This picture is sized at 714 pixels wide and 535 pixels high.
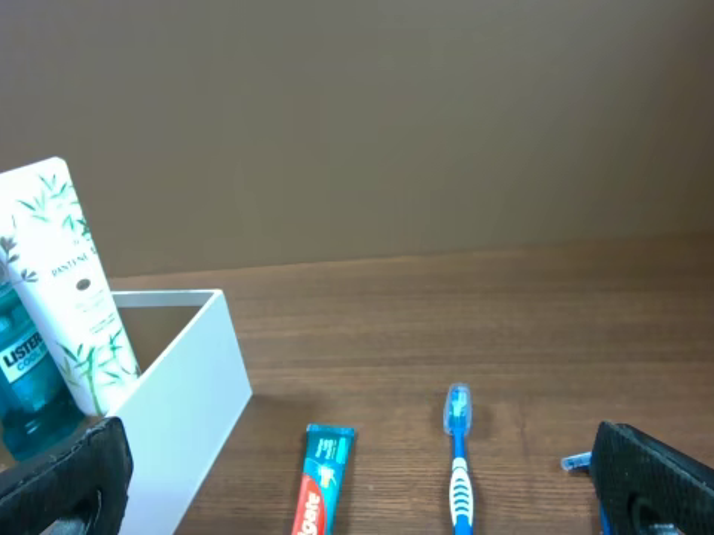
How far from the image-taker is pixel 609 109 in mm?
518

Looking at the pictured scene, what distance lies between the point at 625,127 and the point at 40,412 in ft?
2.02

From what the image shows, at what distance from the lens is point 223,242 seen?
25.44 inches

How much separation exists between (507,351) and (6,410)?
0.39m

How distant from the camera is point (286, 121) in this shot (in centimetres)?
56.2

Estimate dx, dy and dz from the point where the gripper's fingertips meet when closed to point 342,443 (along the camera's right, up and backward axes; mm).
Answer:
(-12, -87, -238)

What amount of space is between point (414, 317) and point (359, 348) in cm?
7.1

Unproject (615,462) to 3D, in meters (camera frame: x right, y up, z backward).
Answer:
(0.048, -0.036, -0.087)

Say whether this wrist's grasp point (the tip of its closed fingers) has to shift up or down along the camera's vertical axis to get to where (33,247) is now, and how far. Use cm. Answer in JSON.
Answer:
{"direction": "up", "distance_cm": 4.8}

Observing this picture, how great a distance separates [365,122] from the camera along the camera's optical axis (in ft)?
1.82

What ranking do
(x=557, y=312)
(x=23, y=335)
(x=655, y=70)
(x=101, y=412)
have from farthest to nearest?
(x=655, y=70)
(x=557, y=312)
(x=101, y=412)
(x=23, y=335)

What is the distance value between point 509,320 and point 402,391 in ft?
0.46

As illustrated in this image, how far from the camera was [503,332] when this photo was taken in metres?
0.44

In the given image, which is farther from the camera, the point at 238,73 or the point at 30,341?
the point at 238,73

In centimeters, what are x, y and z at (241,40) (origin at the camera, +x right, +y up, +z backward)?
(-12.5, 24.7, -52.6)

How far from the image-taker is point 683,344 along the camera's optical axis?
391 millimetres

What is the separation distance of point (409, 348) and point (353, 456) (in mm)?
131

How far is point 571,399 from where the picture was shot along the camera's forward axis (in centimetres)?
35.4

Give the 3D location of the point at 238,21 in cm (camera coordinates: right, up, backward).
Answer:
(-12.6, 26.4, -51.8)

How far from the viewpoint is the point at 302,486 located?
0.974 ft

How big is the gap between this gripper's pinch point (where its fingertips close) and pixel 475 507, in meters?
0.23

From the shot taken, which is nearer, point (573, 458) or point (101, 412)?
point (573, 458)

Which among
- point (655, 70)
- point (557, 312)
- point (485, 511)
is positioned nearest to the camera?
point (485, 511)

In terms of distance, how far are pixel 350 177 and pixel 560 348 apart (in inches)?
12.25

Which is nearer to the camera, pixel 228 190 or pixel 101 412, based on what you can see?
pixel 101 412

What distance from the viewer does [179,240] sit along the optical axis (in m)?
0.65

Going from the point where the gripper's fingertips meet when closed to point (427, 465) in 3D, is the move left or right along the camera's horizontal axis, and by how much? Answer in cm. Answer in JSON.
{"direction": "right", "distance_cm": 4.4}
